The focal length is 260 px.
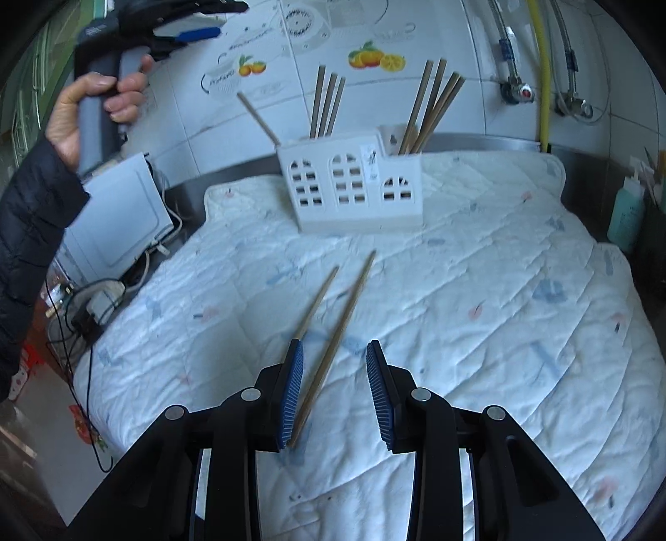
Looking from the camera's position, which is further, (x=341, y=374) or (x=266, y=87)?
(x=266, y=87)

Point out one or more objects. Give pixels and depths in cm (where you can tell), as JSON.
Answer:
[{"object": "quilted mat", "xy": [478, 291], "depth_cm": 22.5}, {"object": "white appliance", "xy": [121, 217], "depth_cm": 43.8}, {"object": "teal bottle", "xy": [627, 217]}, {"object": "white plastic utensil holder", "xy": [354, 189], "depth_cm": 32.2}]

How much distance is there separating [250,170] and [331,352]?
0.46m

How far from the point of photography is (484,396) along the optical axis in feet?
0.48

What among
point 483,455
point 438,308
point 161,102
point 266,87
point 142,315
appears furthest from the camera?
point 161,102

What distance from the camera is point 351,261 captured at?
12.16 inches

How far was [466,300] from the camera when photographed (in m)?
0.22

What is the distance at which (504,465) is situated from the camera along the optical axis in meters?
0.04

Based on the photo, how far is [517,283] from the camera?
0.711 ft

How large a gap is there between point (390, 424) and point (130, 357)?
0.34 meters

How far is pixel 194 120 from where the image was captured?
1.507ft

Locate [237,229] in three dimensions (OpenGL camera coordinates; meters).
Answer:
(-0.186, 0.106, -0.472)

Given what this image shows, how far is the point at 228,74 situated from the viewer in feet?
1.23

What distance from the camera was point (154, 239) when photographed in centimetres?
52.2

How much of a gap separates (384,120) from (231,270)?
0.37 metres

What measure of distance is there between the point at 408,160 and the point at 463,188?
0.575 feet

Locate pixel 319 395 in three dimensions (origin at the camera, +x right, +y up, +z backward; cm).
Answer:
(-1.0, -8.5, -18.1)

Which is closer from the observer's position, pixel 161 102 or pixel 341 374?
pixel 341 374
